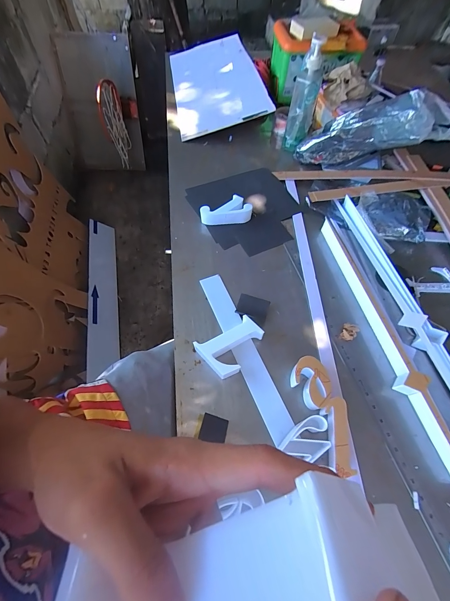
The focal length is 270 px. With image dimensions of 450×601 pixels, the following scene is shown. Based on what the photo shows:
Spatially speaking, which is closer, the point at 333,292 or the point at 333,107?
the point at 333,292

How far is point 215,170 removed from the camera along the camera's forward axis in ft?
2.882

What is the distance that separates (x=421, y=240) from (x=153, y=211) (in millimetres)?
1532

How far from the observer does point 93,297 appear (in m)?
1.477

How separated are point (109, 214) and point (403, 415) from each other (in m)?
1.889

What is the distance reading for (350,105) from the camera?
83.1 centimetres

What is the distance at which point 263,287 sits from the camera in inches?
25.98

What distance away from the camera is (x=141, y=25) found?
1849 millimetres

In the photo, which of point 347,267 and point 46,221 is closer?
point 347,267

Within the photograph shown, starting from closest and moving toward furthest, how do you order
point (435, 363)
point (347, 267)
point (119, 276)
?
point (435, 363), point (347, 267), point (119, 276)

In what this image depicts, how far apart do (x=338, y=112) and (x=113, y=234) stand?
1.459 meters

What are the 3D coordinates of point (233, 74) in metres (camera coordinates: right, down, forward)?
(0.032, -0.904, 1.099)

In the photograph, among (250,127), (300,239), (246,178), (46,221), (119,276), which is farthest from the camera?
(119,276)

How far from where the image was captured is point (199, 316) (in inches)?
25.45

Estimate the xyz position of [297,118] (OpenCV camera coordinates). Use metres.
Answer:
(0.221, -0.555, 0.839)

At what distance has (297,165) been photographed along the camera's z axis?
0.911 metres

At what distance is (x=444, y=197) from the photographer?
798 mm

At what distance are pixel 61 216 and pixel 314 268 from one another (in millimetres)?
1503

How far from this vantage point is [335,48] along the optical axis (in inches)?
35.93

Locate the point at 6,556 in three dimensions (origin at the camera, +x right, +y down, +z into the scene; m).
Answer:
(-0.200, 0.234, 0.249)

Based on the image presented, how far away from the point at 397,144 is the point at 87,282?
4.868 feet

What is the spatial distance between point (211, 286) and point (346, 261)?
0.337 m

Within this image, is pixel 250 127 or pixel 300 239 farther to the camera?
pixel 250 127
